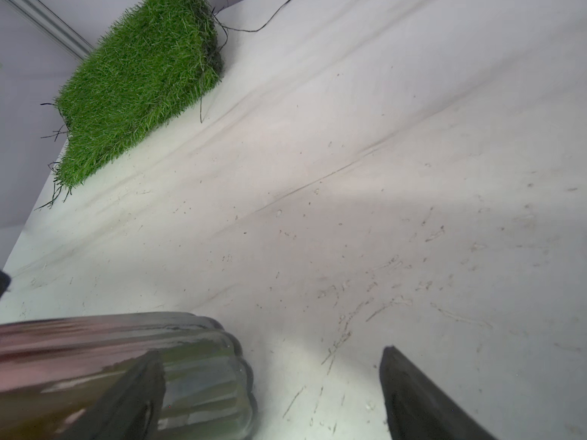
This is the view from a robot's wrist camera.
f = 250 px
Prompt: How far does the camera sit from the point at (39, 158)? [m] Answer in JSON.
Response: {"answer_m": 0.495}

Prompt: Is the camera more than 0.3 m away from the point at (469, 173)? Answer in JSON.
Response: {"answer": false}

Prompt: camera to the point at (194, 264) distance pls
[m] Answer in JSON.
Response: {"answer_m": 0.223}

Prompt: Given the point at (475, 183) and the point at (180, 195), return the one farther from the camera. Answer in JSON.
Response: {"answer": "point at (180, 195)"}

